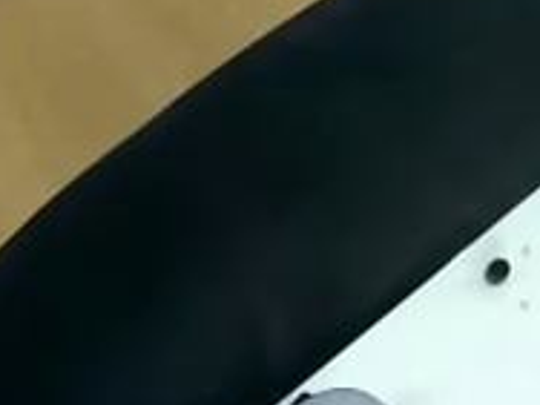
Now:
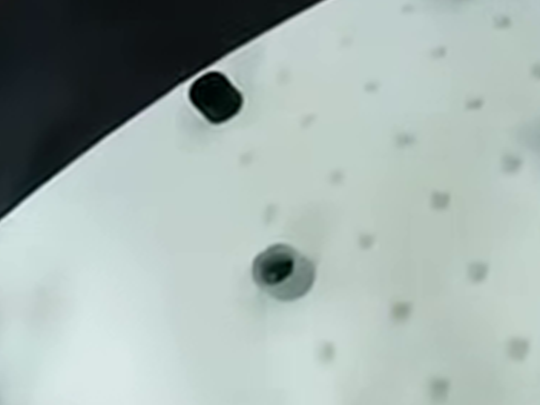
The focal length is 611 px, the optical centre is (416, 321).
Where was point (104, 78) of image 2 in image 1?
[360, 250]
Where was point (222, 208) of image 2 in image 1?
[520, 337]
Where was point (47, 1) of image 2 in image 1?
[233, 171]
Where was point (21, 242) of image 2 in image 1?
[354, 382]
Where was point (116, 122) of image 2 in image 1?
[393, 284]
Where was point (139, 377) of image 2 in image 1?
out of view
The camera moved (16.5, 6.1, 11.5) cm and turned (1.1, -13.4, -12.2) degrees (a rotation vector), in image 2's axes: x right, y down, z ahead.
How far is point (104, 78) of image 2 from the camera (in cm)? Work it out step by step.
Match in image 1: (360, 250)
Lens distortion: too large to triangulate
Estimated depth ~ 19.0 cm
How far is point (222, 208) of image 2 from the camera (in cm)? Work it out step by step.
Match in image 1: (520, 337)
Lens distortion: too large to triangulate
Estimated depth ~ 15.8 cm
